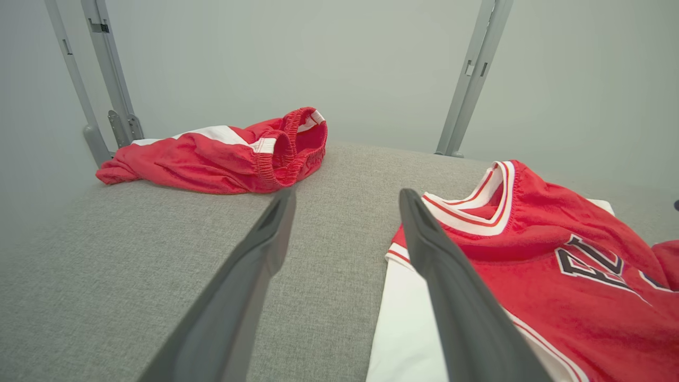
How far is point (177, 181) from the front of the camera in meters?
0.298

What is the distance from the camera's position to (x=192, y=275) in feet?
0.692

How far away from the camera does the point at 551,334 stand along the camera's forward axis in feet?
0.594

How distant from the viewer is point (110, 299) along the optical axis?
0.622 feet

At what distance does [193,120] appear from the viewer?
0.803m

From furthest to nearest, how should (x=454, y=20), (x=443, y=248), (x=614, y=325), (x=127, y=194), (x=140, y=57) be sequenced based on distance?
(x=140, y=57) → (x=454, y=20) → (x=127, y=194) → (x=614, y=325) → (x=443, y=248)

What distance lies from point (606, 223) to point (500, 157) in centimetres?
57.7

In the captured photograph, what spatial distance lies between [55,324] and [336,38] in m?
0.705

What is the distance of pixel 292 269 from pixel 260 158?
4.75 inches

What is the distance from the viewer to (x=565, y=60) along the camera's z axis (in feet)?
2.095

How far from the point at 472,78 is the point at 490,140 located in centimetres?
20.1

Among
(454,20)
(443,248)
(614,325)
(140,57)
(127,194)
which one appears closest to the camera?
(443,248)

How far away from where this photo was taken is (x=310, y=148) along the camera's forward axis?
381mm

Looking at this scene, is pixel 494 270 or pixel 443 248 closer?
pixel 443 248

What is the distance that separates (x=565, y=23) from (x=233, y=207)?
845 millimetres

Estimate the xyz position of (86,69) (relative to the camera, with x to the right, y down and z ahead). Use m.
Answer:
(-0.675, -0.304, 0.654)

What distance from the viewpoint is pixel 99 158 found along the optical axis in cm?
72.2

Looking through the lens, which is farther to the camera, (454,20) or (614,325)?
(454,20)

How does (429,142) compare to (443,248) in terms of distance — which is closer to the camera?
(443,248)

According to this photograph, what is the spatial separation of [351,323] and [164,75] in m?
0.860

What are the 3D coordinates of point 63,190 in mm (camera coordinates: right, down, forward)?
(-708, 18, 631)

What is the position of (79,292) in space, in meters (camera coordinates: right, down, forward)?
(-0.204, 0.086, 0.192)

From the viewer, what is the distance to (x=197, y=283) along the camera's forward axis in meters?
0.206
